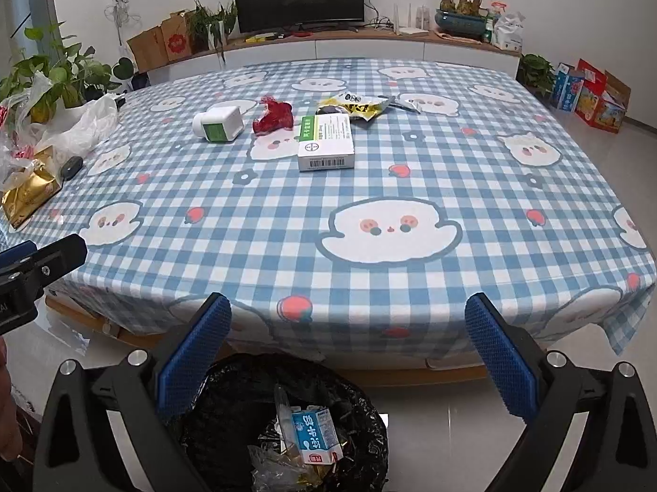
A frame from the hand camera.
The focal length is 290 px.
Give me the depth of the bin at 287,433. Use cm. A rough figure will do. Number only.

39

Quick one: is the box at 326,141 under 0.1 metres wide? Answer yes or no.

yes

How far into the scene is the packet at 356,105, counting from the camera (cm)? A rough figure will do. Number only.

38

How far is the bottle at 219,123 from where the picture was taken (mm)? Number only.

342

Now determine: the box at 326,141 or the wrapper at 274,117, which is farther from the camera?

wrapper

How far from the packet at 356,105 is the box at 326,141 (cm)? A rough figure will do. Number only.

10

